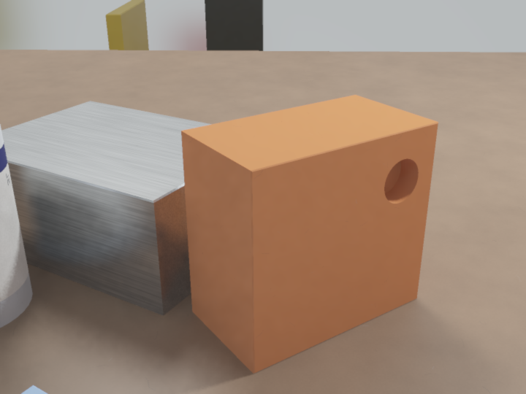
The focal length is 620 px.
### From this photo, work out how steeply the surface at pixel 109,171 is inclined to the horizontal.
0 degrees

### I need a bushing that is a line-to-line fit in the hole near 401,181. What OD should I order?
2.4 cm

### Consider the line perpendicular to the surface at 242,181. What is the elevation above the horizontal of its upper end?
0 degrees

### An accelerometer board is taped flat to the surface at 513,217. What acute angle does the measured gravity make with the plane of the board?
90 degrees

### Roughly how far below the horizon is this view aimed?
25 degrees

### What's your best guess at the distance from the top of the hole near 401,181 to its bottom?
1.2 cm

